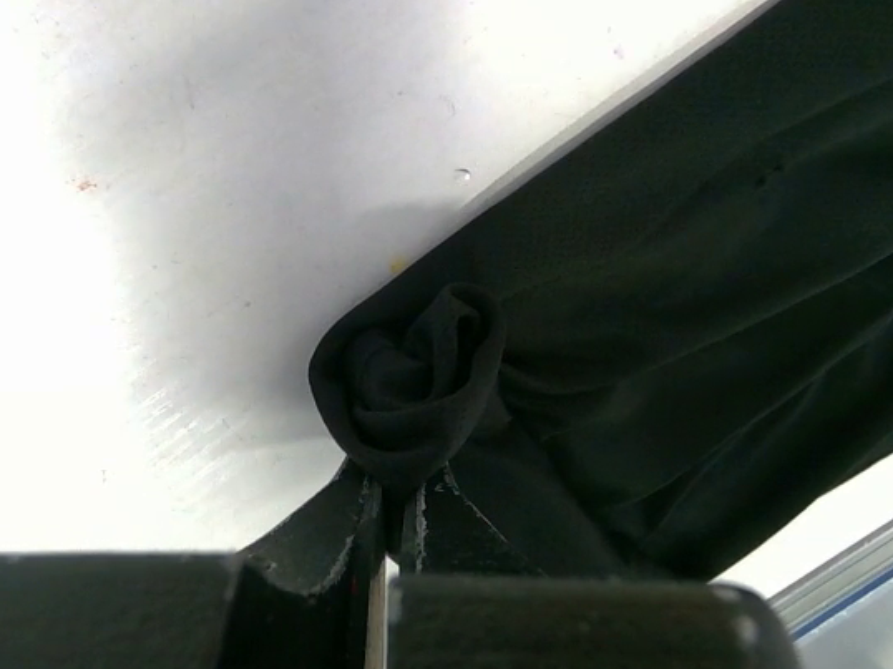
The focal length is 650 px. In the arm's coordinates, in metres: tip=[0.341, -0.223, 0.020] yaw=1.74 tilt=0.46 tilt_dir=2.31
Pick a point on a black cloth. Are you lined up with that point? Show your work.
Black cloth: at (706, 319)
Spot straight below the gripper: (392, 419)
Offset right in the picture ~ 0.079 m
Offset up in the picture ~ 0.018 m
Picture right, in the arm's axes = (cos(yaw), sin(yaw)) = (cos(1.74), sin(1.74)) = (-0.168, 0.986)
Picture up, in the arm's axes = (-sin(yaw), cos(yaw)) = (-0.986, -0.168)
Move = offset right * picture right + offset up * picture up = 0.079 * (-0.168, 0.986) + 0.018 * (-0.986, -0.168) = (-0.031, 0.075) m
New position = tip + move = (0.341, -0.223) + (-0.031, 0.075) = (0.310, -0.148) m
Length of the move = sqrt((-0.031)**2 + 0.075**2) = 0.081 m
Lined up (within 0.02 m)? 0.081 >= 0.02, so no
